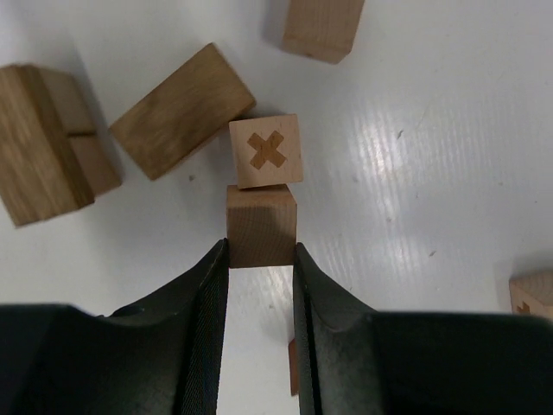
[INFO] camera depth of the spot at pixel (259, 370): 21 centimeters
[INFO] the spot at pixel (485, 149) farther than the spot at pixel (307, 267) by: 7 centimeters
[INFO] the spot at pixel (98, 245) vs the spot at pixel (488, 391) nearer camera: the spot at pixel (488, 391)
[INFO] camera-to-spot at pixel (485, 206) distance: 19 centimeters
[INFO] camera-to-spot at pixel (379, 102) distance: 17 centimeters
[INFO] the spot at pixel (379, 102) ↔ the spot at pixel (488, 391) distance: 16 centimeters
